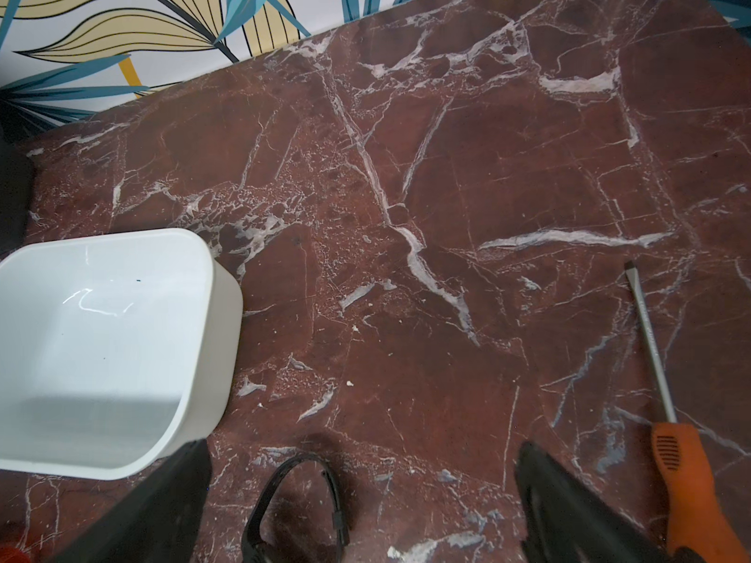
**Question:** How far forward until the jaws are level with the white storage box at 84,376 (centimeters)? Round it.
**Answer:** 16 centimeters

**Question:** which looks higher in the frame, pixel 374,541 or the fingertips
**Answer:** The fingertips

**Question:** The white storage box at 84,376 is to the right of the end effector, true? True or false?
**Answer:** False

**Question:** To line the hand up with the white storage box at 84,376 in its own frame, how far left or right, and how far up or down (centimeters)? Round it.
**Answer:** Left: 26 centimeters; down: 12 centimeters

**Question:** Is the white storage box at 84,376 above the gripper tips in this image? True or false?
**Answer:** True

